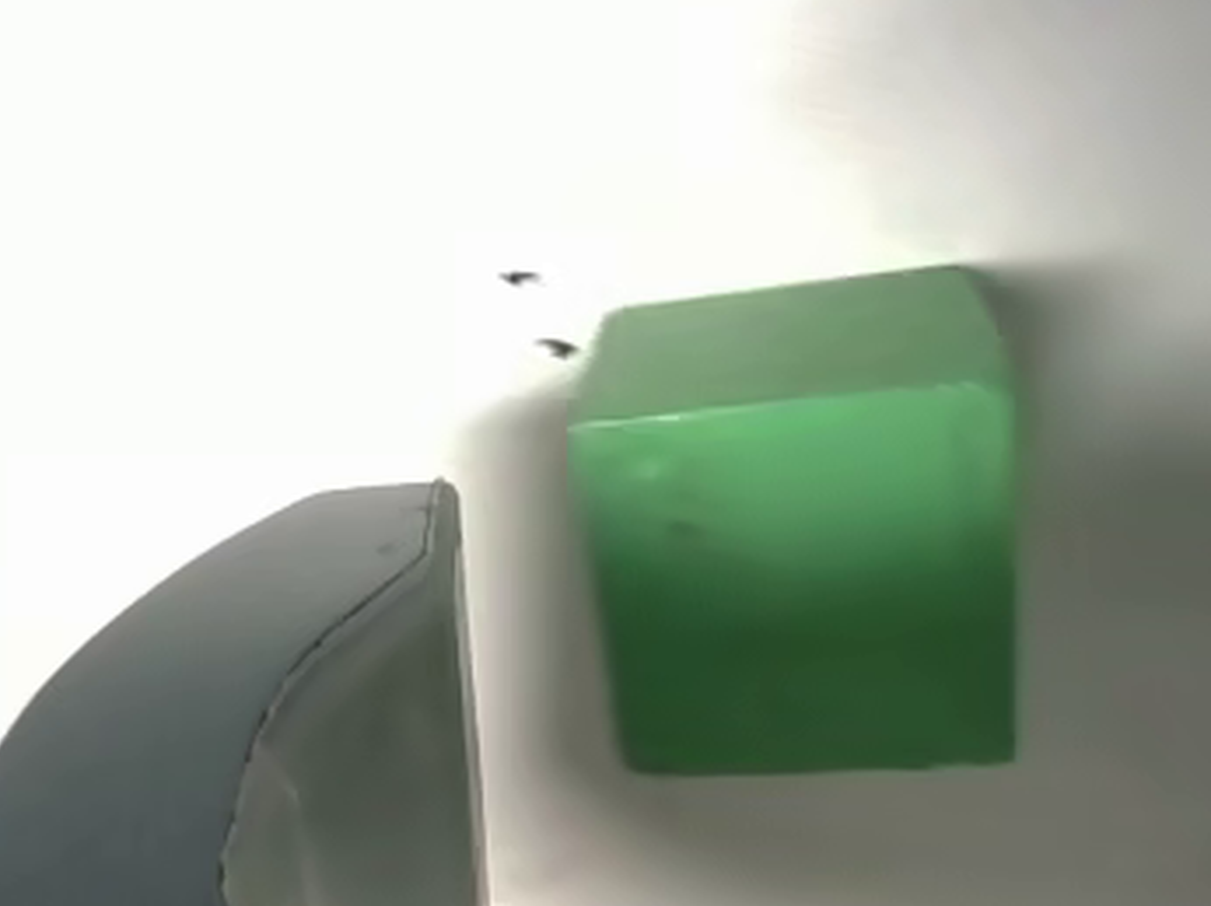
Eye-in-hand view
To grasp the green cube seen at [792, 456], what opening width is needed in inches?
1.5
